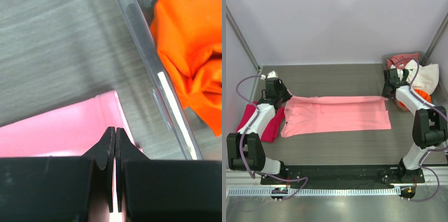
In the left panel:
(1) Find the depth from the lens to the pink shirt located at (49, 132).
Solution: 23.7 centimetres
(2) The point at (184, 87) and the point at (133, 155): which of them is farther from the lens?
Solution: The point at (184, 87)
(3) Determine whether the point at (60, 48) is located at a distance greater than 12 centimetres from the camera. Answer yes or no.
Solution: Yes
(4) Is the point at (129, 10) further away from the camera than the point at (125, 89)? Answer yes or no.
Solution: No
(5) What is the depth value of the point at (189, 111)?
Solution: 22.9 centimetres
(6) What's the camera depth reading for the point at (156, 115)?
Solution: 23.2 centimetres
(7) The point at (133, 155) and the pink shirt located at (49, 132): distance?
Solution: 17.5 centimetres
